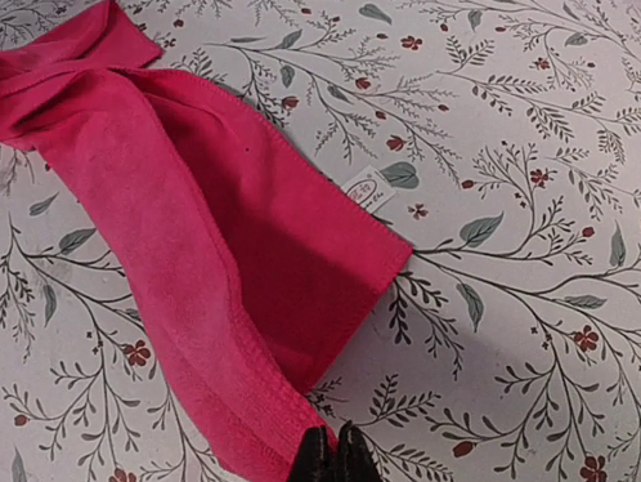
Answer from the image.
- How far away from the viewer does pixel <377, 237> sit?
- 0.237 m
- Which of pixel <444, 404> or pixel <218, 150> is the shorter distance from the camera?
- pixel <444, 404>
- Can you tell how far pixel <505, 3> is from the camera?
- 0.331 m
